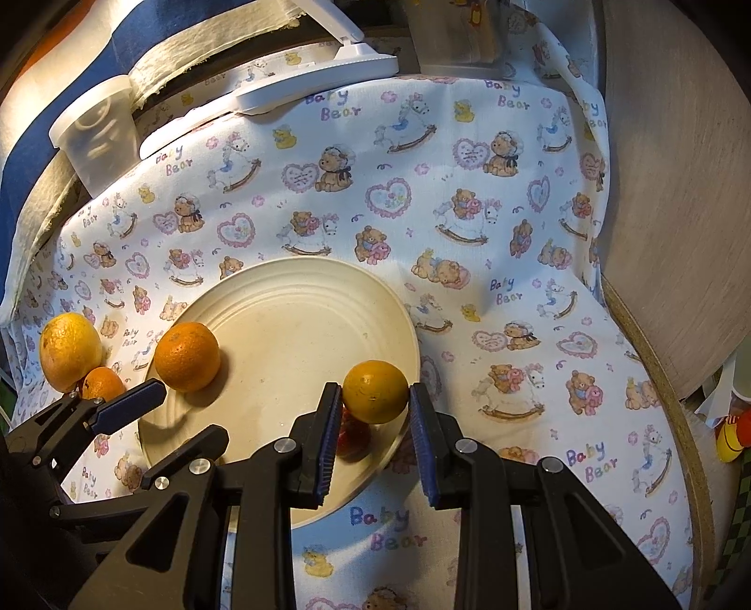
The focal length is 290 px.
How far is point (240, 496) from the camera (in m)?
0.064
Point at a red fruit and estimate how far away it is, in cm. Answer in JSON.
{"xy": [350, 437], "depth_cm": 13.0}
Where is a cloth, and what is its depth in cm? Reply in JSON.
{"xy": [493, 235], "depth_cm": 20.7}
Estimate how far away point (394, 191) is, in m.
0.208
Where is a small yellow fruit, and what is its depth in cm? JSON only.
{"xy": [374, 391], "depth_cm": 11.1}
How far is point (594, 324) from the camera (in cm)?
18.8
